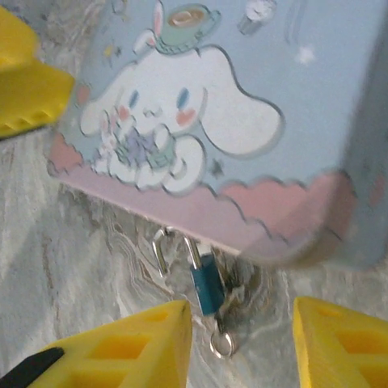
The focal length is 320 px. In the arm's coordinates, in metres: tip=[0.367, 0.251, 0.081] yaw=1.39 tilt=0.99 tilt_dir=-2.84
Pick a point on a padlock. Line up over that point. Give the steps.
Padlock: pixel (204, 287)
Spot straight below the gripper: (322, 315)
Offset right in the picture ≈ -0.052 m
Offset up in the picture ≈ 0.014 m
Picture right, in the arm's axes = (cos(yaw), sin(yaw)) = (cos(1.39), sin(1.39)) = (0.180, 0.984)
Picture up, in the arm's axes = (-sin(yaw), cos(yaw)) = (-0.984, 0.180)
Move = offset right * picture right + offset up * picture up = -0.052 * (0.180, 0.984) + 0.014 * (-0.984, 0.180) = (-0.023, -0.049) m
New position = tip + move = (0.367, 0.251) + (-0.023, -0.049) = (0.344, 0.202) m
Length of the move = sqrt((-0.023)^2 + (-0.049)^2) = 0.054 m
Already lined up (within 0.02 m)? 0.054 >= 0.02, so no
